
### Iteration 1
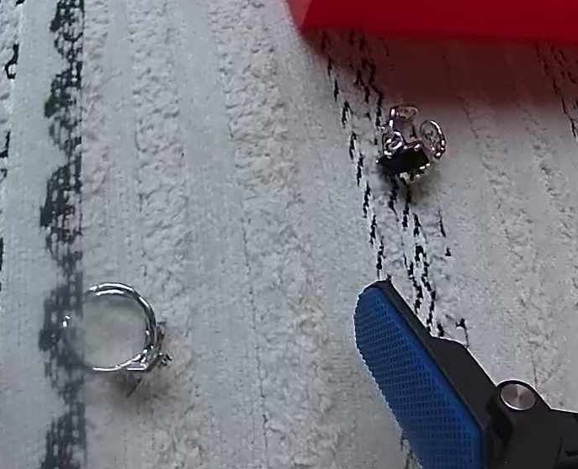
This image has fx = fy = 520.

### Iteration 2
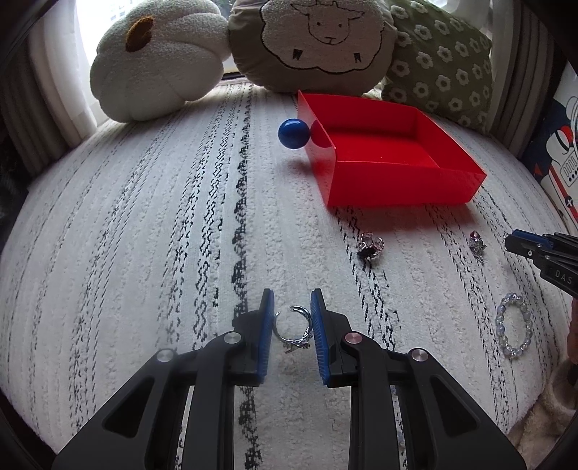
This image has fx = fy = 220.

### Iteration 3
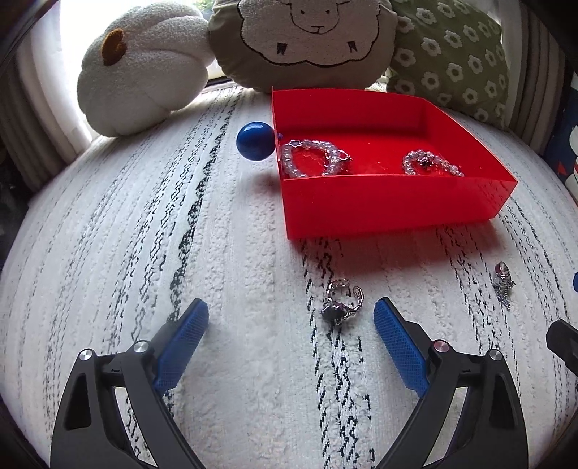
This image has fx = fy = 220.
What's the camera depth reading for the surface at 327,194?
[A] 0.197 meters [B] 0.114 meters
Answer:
B
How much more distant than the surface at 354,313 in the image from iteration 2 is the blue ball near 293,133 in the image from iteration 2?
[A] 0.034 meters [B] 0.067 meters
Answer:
B
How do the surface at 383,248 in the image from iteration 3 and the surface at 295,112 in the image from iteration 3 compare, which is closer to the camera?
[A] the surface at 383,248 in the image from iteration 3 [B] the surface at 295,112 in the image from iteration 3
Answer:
A
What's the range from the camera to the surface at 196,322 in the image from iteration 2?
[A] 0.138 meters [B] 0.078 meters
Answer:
A
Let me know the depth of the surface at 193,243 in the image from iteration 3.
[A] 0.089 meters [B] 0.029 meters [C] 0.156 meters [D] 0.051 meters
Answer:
C
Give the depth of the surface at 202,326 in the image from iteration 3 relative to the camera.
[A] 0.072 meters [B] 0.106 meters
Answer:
B
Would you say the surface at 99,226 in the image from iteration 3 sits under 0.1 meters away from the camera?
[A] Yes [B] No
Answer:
B
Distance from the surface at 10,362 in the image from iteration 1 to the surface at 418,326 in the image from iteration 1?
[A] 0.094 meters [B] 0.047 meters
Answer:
A
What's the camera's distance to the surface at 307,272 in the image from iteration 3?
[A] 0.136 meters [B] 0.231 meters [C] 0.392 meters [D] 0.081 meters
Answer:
A
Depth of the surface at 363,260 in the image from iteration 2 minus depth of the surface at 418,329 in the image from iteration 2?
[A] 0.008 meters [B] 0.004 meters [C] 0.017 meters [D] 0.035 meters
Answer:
D
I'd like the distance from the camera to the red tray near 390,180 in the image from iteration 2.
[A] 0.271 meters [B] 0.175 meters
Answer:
B
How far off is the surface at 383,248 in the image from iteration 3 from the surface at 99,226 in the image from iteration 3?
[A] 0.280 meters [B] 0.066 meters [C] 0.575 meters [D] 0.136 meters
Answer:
A
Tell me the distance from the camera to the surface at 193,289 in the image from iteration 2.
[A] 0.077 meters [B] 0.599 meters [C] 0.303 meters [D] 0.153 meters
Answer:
D
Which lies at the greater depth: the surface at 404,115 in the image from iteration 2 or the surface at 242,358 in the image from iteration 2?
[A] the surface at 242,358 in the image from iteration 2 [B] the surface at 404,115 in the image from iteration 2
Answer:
B
